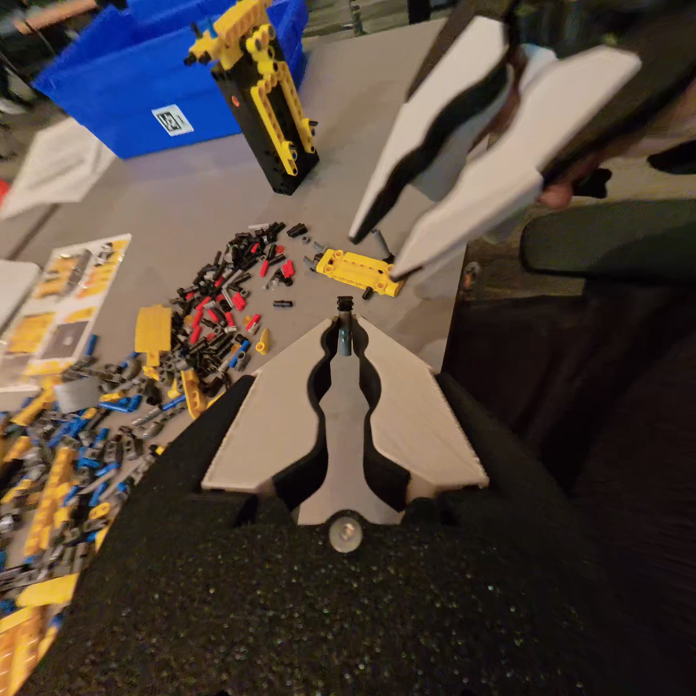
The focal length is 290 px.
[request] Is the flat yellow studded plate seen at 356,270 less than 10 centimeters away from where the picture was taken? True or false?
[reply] False.
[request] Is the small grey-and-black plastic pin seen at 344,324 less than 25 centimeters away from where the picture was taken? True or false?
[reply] True.
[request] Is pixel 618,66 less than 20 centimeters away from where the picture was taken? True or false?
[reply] True.
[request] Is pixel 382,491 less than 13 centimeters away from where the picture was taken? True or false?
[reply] True.
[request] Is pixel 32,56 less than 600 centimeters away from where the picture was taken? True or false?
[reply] True.
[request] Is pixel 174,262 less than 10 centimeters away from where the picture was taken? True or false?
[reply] False.
